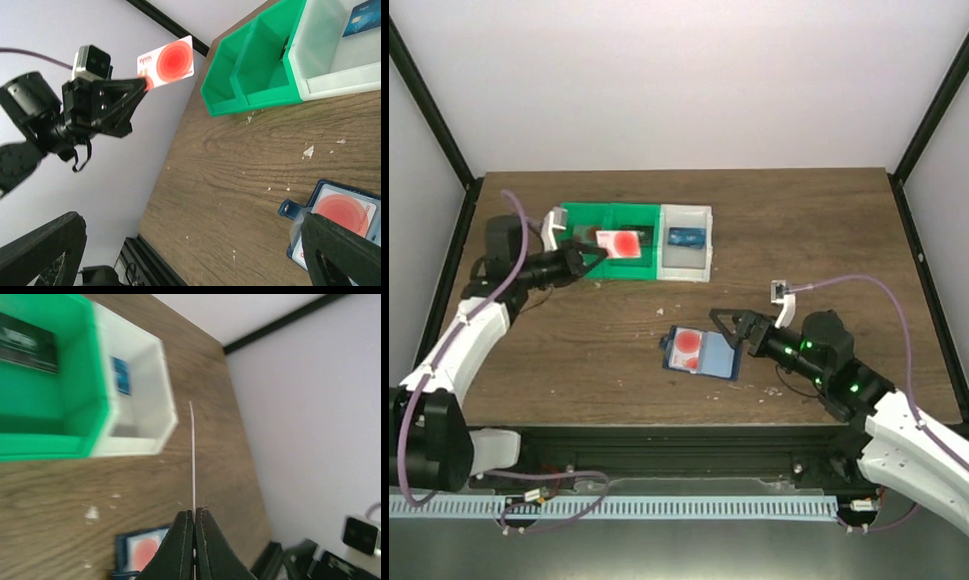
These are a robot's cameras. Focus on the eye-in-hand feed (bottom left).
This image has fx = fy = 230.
Which of point (16, 361) and the card @ (192, 455) is at the front, depth-wise?
point (16, 361)
Which of point (214, 544) and point (157, 351) is at the front, depth-wise?
point (214, 544)
Which of point (70, 450) and point (310, 558) is at the front, depth-wise?
point (70, 450)
Which of point (222, 467) and point (335, 463) is at the front, depth-wise?
point (222, 467)
How distant is point (335, 463) from the card @ (192, 455)? In cm, please. Leave out the unit.
49.6
Straight-line distance, point (214, 544) to point (16, 361)? In cm, please. Leave out the unit.
30.1
